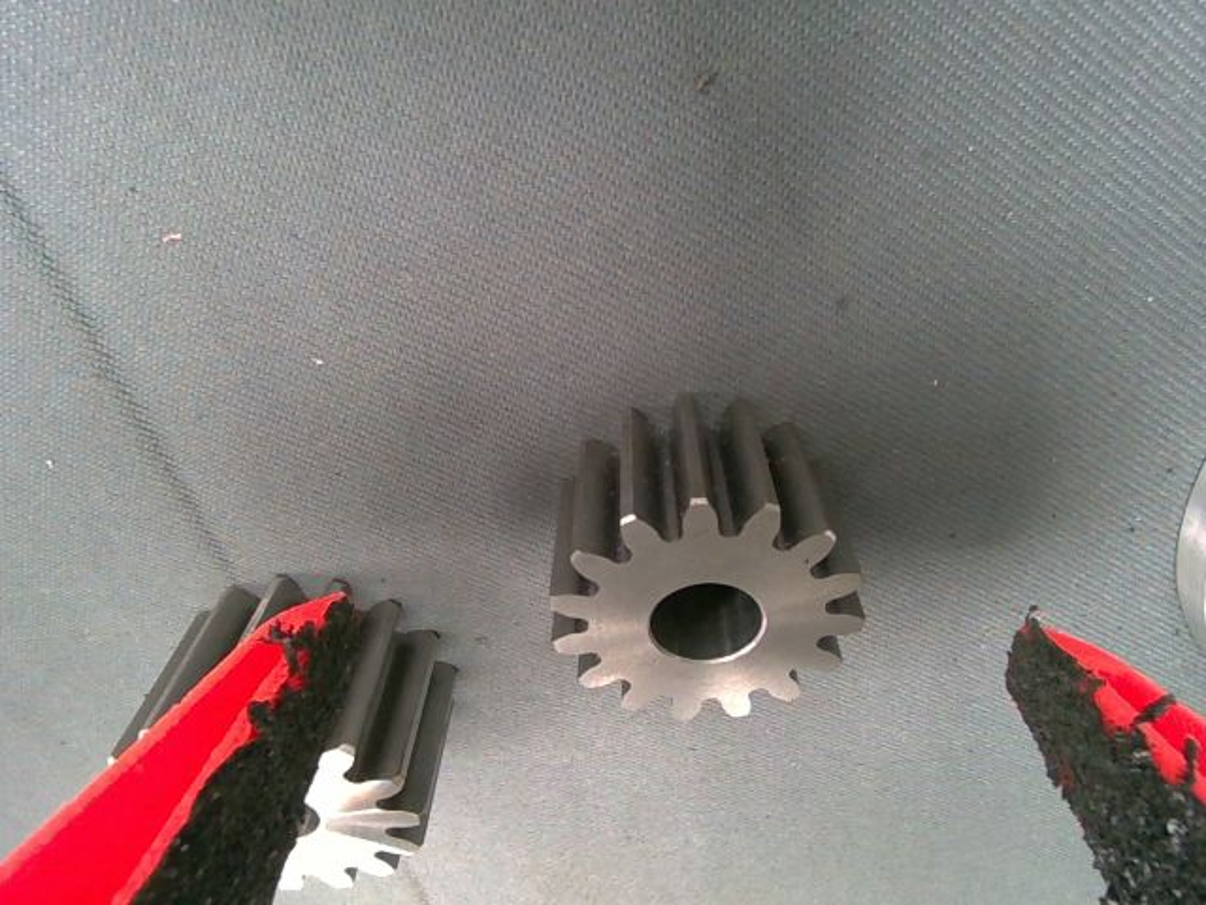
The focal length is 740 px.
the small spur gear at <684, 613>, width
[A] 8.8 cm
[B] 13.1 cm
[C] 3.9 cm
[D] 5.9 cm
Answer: C
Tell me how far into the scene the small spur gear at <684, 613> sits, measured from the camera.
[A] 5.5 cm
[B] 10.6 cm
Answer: B
